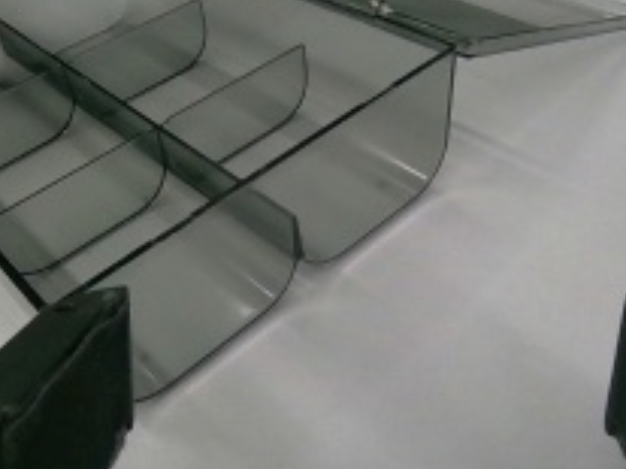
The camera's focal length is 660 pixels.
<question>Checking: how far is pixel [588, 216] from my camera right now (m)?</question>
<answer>0.190 m</answer>
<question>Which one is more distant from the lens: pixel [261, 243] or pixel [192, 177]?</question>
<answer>pixel [192, 177]</answer>
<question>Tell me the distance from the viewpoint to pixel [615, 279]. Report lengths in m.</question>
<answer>0.172 m</answer>
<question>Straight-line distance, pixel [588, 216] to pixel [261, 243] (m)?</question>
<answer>0.098 m</answer>
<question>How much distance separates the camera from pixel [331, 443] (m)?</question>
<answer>0.146 m</answer>
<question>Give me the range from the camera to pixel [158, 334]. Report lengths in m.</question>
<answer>0.145 m</answer>
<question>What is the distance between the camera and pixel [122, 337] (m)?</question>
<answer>0.086 m</answer>
